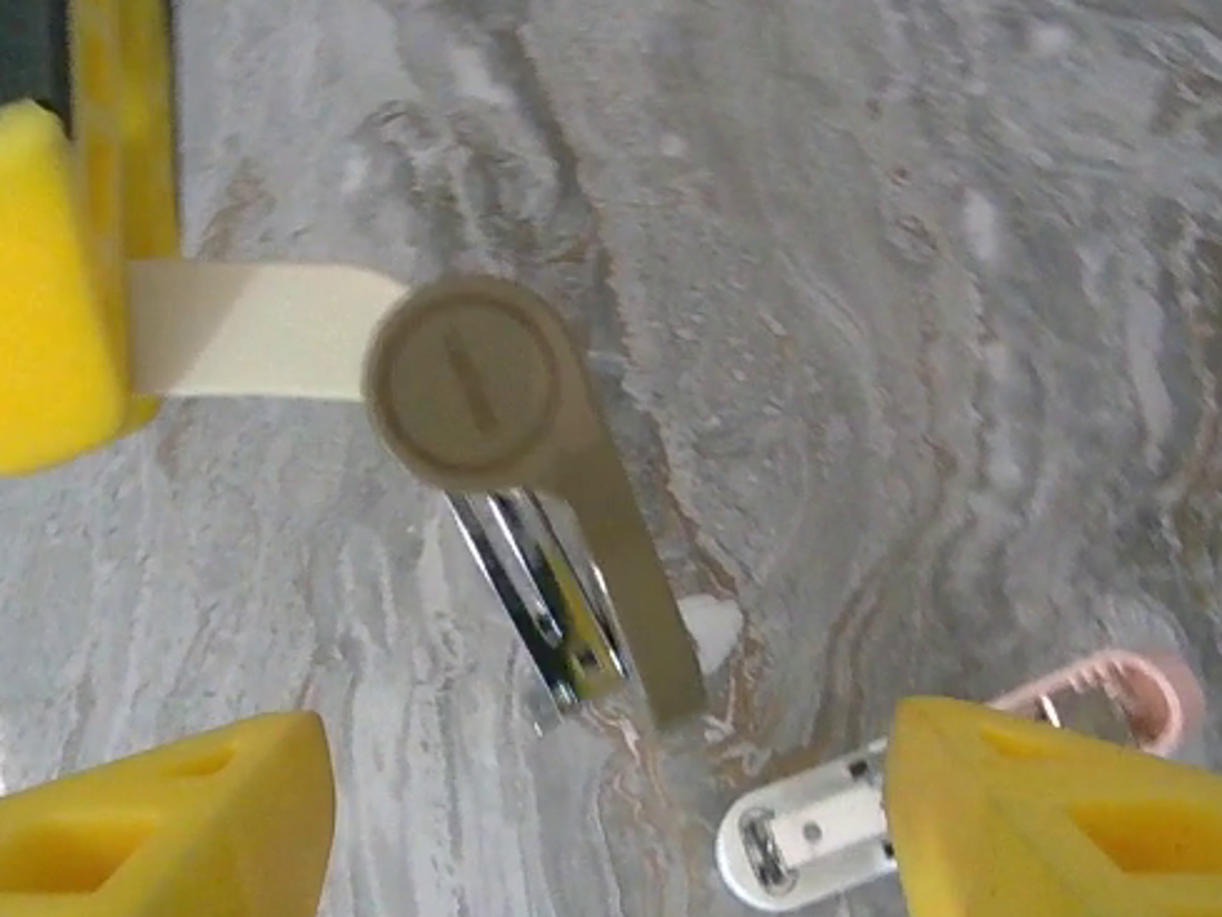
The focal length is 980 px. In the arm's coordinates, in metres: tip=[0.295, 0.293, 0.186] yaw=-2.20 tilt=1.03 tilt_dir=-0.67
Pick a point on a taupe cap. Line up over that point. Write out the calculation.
Taupe cap: at (466, 383)
Going straight down, the gripper lands at: (572, 913)
Offset right in the image ≈ -0.016 m
Offset up in the image ≈ 0.039 m
Image right, in the arm's axes = (cos(yaw), sin(yaw)) = (cos(-2.20), sin(-2.20)) = (-0.589, -0.808)
Image up, in the arm's axes = (-sin(yaw), cos(yaw)) = (0.808, -0.589)
Move = offset right × image right + offset up × image up = -0.016 × (-0.589, -0.808) + 0.039 × (0.808, -0.589) = (0.041, -0.010) m
Goal = tip + move = (0.295, 0.293) + (0.041, -0.010) = (0.336, 0.283) m
Distance to move = √(0.041² + (-0.010)²) = 0.042 m
Already lined up (within 0.02 m)? 0.042 ≥ 0.02, so no
